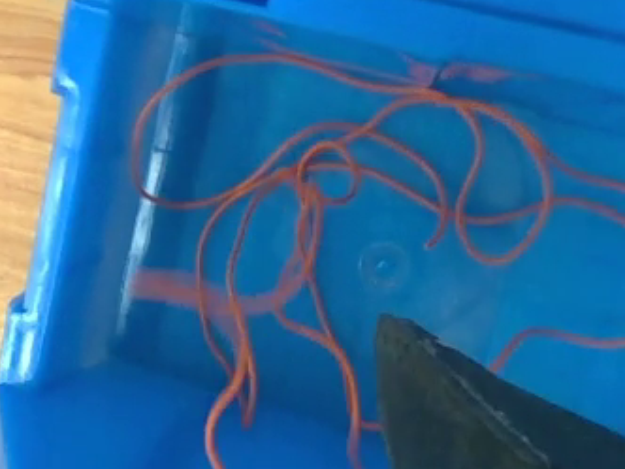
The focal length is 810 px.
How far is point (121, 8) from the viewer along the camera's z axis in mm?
225

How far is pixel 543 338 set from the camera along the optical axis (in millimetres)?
294

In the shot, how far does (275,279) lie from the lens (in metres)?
0.30

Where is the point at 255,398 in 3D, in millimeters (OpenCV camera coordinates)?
(-22, 61, 300)

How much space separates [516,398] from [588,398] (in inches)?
8.13

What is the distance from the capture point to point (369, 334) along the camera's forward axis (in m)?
0.30

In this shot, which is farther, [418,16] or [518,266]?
[518,266]

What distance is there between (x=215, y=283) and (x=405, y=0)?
0.15 meters

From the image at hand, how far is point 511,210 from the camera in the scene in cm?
28.7

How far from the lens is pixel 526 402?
4.06 inches

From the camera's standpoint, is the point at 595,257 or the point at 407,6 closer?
the point at 407,6

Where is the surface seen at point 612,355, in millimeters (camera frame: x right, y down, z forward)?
(101, 41, 292)

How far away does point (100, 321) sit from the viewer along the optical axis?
0.29 metres

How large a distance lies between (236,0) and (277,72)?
0.11 m

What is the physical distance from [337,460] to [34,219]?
14.7 centimetres

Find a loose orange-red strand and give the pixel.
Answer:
(317,177)

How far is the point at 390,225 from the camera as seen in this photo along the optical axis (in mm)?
292

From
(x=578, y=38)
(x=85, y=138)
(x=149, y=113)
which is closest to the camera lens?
(x=578, y=38)
